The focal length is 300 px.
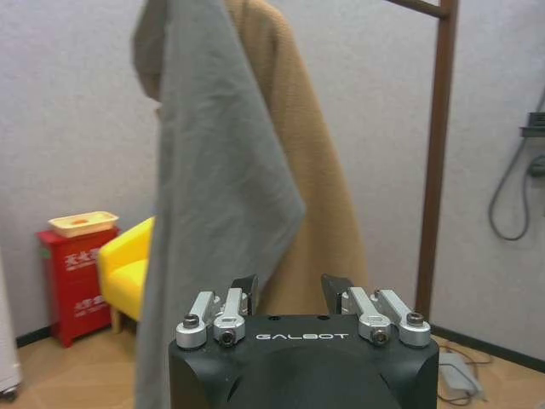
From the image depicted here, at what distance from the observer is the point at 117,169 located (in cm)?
157.4

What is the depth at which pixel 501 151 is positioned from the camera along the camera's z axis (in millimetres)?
1243

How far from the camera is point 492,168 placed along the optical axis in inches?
50.00

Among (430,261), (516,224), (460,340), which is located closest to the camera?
(430,261)

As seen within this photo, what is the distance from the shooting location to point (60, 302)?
1.349 m

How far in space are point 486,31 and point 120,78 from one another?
1.682m

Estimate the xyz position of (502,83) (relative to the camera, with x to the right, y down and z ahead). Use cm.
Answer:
(98.1, -50.4, 121.1)

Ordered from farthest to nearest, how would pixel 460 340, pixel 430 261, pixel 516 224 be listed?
pixel 460 340 → pixel 516 224 → pixel 430 261

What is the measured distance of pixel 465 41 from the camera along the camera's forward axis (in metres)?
1.264

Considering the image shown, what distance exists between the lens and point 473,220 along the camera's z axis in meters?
1.337

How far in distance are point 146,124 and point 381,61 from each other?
127.9 cm

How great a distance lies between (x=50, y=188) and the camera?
1370 mm

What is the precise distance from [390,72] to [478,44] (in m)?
0.354

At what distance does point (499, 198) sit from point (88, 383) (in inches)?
75.29

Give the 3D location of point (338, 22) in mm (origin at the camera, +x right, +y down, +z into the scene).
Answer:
(396, -975, 1573)

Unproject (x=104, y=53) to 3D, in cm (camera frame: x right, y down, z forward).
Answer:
(-78.0, -74.4, 144.0)

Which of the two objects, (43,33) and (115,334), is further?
(115,334)

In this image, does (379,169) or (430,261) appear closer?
(430,261)

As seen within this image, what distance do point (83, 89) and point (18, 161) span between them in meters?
0.435

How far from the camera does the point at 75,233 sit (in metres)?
1.343

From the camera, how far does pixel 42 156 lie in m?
1.329

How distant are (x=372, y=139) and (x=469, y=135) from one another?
42.6 centimetres
